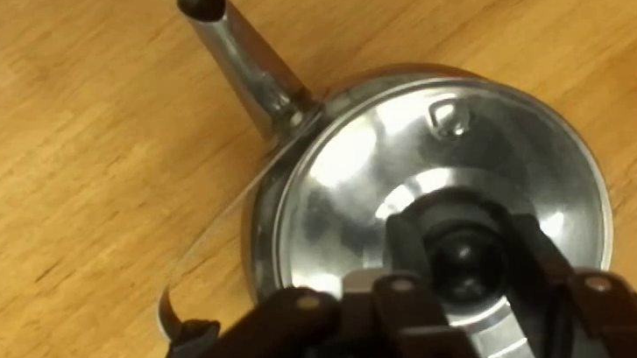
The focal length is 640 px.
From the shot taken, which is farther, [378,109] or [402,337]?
[378,109]

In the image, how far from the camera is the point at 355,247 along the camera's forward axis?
17.8 centimetres

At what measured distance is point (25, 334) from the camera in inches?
9.70

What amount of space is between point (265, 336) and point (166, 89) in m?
0.160

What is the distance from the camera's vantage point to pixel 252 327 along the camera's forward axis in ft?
0.367

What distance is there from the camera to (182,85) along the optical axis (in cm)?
25.0

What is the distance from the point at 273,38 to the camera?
0.253 m

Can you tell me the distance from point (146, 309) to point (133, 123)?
2.81 inches

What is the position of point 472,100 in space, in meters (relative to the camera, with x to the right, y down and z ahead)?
(0.043, -0.022, 0.177)

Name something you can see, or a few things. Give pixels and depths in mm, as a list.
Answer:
- shiny round lid (353,171): 176 mm

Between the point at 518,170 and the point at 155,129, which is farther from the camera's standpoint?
the point at 155,129

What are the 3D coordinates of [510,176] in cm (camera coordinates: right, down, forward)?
(5.4, -0.1, 17.9)

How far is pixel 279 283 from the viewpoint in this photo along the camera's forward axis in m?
0.179

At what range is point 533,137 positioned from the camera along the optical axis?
0.588ft

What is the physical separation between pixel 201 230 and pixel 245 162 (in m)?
0.032

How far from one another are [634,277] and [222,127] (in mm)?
189

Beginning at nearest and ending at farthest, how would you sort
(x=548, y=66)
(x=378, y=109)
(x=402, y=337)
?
1. (x=402, y=337)
2. (x=378, y=109)
3. (x=548, y=66)

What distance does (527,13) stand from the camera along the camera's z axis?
0.265 m
